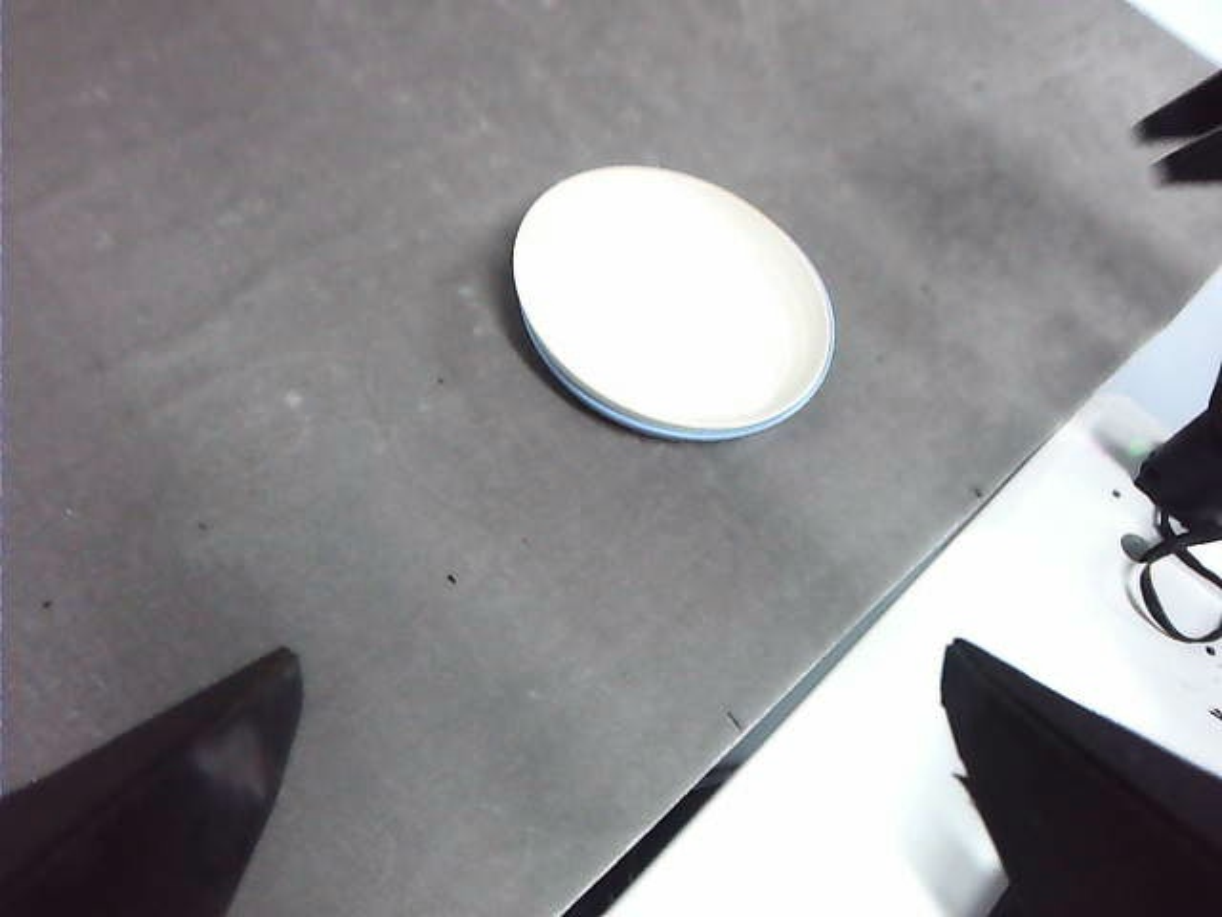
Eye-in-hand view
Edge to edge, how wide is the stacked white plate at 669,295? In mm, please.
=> 198 mm
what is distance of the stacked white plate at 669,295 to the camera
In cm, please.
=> 55.5 cm
